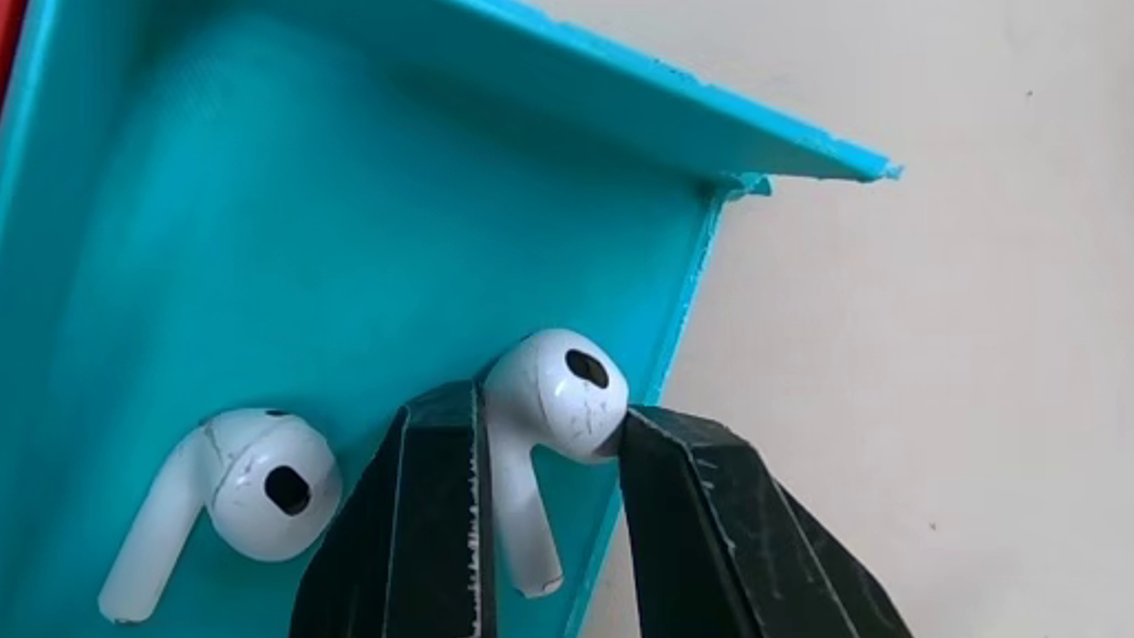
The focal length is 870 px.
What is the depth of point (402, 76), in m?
0.10
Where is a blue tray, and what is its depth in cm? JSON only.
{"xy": [309, 171], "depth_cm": 9.6}
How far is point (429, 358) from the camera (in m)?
0.10
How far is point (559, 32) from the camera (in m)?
0.07
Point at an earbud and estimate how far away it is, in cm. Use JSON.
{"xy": [254, 469], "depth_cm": 9.1}
